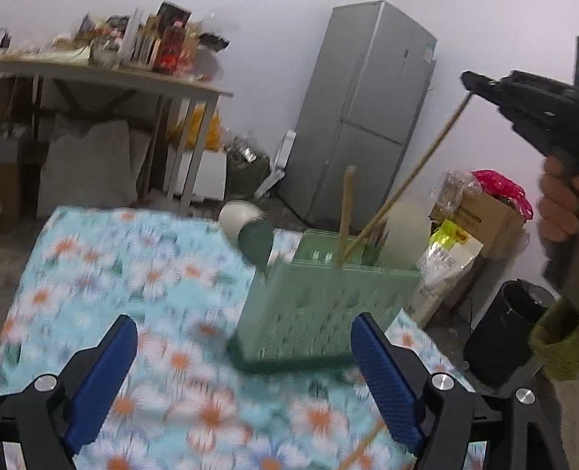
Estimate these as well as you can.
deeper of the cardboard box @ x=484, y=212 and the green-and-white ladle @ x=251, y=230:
The cardboard box.
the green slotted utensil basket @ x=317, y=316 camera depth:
30.5 centimeters.
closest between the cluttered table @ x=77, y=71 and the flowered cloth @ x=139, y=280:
The flowered cloth.
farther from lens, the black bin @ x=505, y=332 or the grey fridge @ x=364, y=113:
The grey fridge.
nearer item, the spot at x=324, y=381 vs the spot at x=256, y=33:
The spot at x=324, y=381.
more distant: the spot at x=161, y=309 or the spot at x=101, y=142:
The spot at x=101, y=142.
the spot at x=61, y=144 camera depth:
107.2 centimeters.
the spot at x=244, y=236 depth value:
26.9 centimeters.
